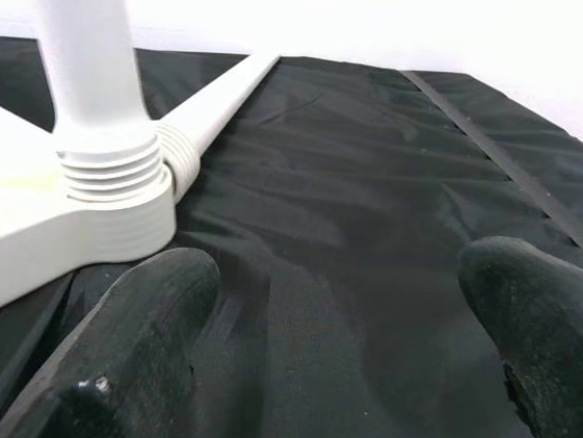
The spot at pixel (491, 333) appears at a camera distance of 88mm.
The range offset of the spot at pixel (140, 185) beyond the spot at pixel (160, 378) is 126mm.
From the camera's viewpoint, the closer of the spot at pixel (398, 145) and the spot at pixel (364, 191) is the spot at pixel (364, 191).
